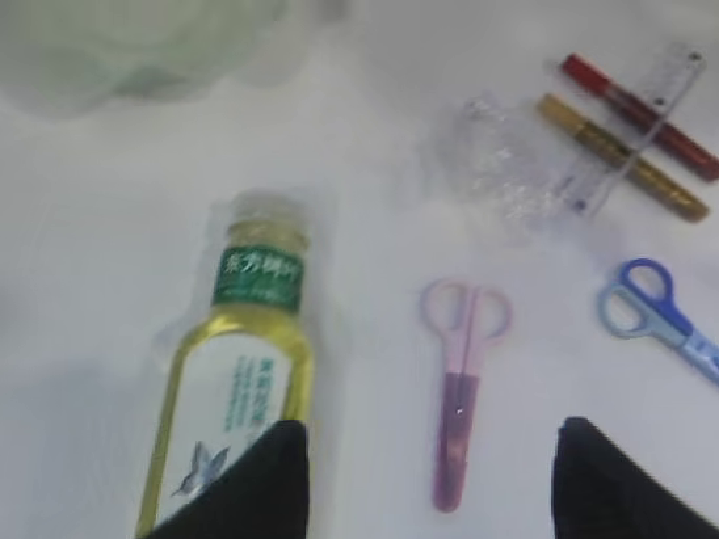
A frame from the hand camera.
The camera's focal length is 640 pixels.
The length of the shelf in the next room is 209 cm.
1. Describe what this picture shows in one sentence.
A gripper's two dark fingertips reach in over a white surface with a bottle of yellowish liquid, two pairs of scissors, two pen-like sticks and some clear plastic items.
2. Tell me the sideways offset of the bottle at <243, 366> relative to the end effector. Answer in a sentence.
It comes to 77 millimetres to the left.
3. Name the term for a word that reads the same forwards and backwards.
A palindrome
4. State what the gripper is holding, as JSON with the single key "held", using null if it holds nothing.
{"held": null}
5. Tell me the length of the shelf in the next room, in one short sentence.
The shelf in the next room is 209 cm long.
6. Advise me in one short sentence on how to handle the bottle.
Grip it firmly around the body and keep it upright when lifting so that it doesn't spill.
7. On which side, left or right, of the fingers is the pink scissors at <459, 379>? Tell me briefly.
Going by the photo, right.
